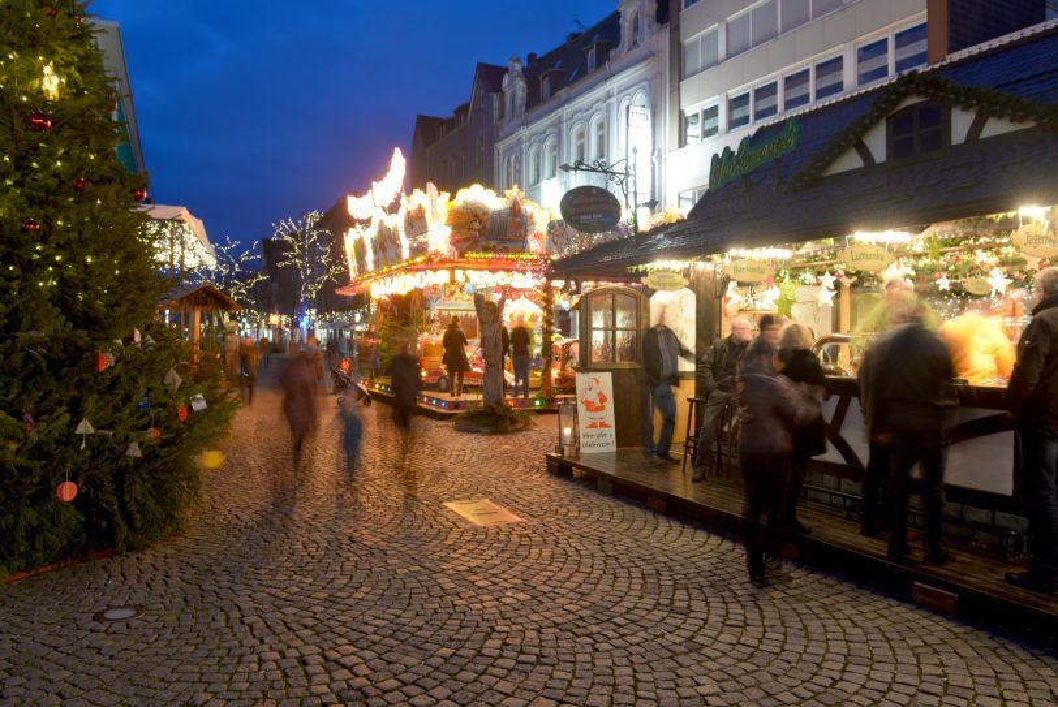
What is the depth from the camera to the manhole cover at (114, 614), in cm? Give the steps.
Opposite edges: (95, 615), (140, 612)
True span across the view ≈ 27.2 cm
Span in pixels = √((140 - 95)² + (615 - 612)²) = 45 px
Focal length ≈ 780 px
Depth = focal length × true span / span in pixels = 780 × 27.2 / 45 = 471.5 cm
